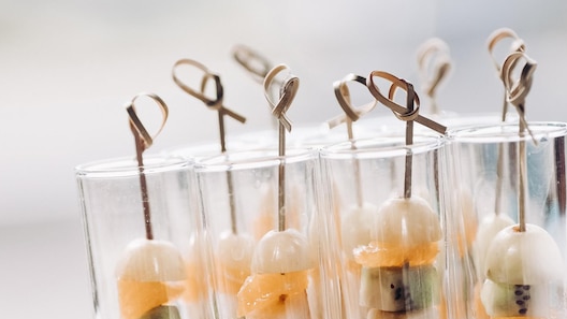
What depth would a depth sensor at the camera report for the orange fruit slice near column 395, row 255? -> 0.44 m
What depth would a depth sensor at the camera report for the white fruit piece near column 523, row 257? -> 0.44 m
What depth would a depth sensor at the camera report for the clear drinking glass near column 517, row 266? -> 0.44 m
